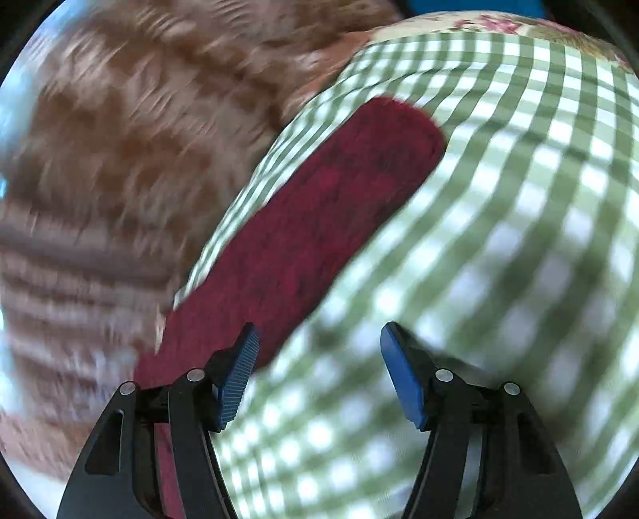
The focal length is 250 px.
Input: Point (446, 124) — depth (centimeters)? A rough figure will do. Say it as you would aloud.
Output: Thirteen centimetres.
Input: What's the range from the camera to point (304, 405) (centimeters)? A rough figure will do. Say it as you would aloud.
Output: Fourteen centimetres.
Input: what depth is point (272, 115) at
In centimeters, please. A rough figure will do. Say it as you would aloud.
Output: Thirty-one centimetres.
